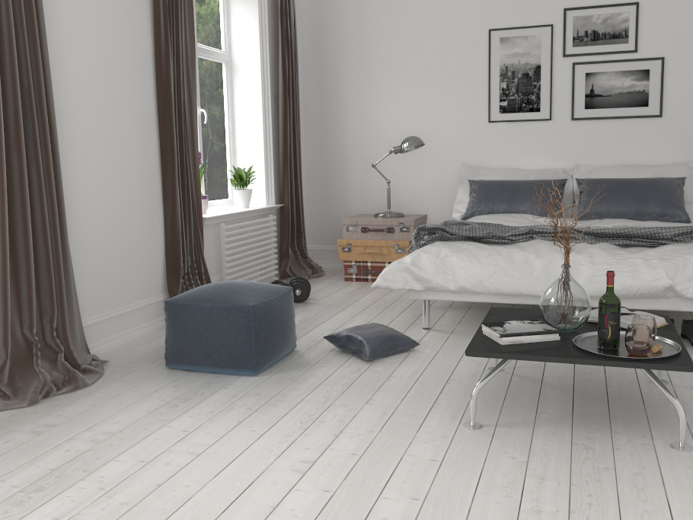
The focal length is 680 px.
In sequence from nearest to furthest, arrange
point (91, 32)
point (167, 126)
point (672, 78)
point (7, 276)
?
point (7, 276) < point (91, 32) < point (167, 126) < point (672, 78)

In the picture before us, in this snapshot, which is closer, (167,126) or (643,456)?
(643,456)

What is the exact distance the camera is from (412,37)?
615 cm

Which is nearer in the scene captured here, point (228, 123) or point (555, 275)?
point (555, 275)

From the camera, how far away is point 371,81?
633 cm

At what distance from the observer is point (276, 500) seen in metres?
2.15

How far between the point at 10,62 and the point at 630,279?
3252mm

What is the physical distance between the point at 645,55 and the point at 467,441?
433 centimetres

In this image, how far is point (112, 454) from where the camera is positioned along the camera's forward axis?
2.52 metres

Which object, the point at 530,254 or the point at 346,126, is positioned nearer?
the point at 530,254

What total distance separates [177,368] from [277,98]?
3219mm

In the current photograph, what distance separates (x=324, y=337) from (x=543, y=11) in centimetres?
371

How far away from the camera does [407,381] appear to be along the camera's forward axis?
3242mm

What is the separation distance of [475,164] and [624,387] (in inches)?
133

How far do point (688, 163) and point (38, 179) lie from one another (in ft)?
15.8

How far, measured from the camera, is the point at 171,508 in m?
2.11

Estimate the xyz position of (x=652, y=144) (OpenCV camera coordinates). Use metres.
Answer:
(2.57, -0.97, 5.62)

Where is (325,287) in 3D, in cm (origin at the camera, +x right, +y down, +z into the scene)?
(-18, 23, 570)

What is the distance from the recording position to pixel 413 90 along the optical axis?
622 cm

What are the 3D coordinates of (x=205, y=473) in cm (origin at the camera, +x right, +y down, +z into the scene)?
(-48, 74, 235)

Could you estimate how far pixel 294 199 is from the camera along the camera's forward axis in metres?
6.12

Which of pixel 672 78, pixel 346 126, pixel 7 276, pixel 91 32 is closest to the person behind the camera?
pixel 7 276

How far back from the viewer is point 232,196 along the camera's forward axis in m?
6.01
